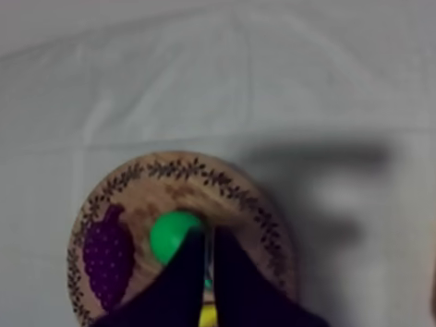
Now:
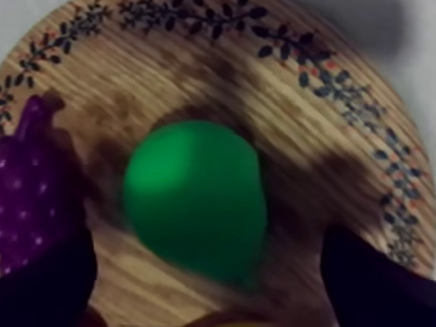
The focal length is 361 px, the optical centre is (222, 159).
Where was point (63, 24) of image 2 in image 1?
[122, 174]
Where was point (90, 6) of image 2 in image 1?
[135, 166]
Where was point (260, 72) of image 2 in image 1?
[204, 191]
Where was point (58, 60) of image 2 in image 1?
[121, 190]
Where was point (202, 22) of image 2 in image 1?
[181, 172]
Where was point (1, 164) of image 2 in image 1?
[97, 231]
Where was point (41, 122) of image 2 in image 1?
[115, 216]
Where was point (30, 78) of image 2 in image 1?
[108, 197]
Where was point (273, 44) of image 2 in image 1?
[209, 179]
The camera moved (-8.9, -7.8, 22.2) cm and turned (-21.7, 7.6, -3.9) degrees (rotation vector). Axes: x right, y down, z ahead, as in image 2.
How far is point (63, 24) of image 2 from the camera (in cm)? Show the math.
Match in image 1: (122, 174)
Lens distortion: too large to triangulate
Depth by eye ≈ 17.9 cm
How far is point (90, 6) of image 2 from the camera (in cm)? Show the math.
Match in image 1: (135, 166)
Lens distortion: too large to triangulate
Depth by eye ≈ 17.4 cm
